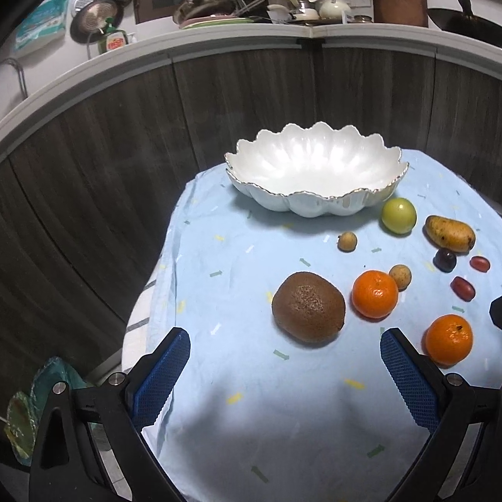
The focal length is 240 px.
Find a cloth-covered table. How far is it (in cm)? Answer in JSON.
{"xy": [249, 406], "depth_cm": 16.4}
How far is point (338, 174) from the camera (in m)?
0.396
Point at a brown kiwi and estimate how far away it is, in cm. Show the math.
Position in the image: (309, 307)
Opposite edges: (279, 287), (339, 330)
Size in pixels = √((339 - 279)² + (330 - 287)²) = 74 px
Actual size ≈ 6.0 cm
Distance from the camera = focal length × actual size / size in pixels = 240 × 6.0 / 74 = 19.5 cm
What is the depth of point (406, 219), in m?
0.264
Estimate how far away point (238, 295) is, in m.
0.241
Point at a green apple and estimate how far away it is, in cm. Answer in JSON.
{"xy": [398, 215], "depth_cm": 26.5}
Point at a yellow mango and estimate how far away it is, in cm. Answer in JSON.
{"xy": [450, 233], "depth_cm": 24.2}
